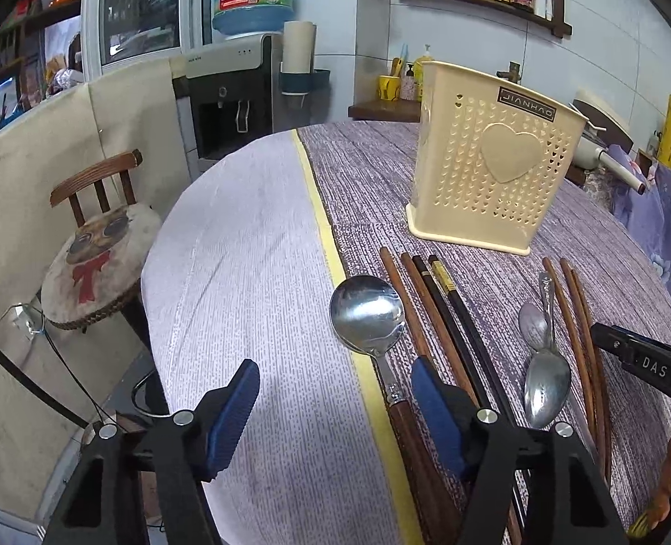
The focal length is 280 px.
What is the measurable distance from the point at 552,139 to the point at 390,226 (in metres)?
0.17

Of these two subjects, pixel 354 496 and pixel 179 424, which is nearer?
pixel 179 424

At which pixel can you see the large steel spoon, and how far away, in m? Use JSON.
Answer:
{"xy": [368, 317], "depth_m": 0.158}

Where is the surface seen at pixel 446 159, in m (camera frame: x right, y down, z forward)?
(0.084, -0.087, 0.192)

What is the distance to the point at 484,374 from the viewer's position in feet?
0.48

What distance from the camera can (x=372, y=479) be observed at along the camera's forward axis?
0.10m

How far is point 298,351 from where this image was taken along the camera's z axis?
159 millimetres

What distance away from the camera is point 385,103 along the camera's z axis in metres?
0.88

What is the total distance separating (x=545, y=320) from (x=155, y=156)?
984 mm

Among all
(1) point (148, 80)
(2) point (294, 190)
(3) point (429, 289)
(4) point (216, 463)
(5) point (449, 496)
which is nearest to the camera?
(4) point (216, 463)

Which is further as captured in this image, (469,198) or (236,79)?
(236,79)

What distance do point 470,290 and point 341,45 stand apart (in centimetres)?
90.0

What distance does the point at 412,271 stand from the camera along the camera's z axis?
0.676 feet

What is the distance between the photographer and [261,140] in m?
0.45

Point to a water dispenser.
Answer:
(233,103)

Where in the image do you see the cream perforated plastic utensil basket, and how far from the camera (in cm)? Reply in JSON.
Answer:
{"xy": [491, 163], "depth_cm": 18.4}

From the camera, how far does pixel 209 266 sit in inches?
8.30

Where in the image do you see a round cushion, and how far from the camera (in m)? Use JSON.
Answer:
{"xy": [99, 260], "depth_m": 0.375}

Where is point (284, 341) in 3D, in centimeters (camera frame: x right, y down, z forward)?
(-3.0, 4.1, 16.3)

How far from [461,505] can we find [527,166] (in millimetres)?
234

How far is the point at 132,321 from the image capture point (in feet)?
1.72
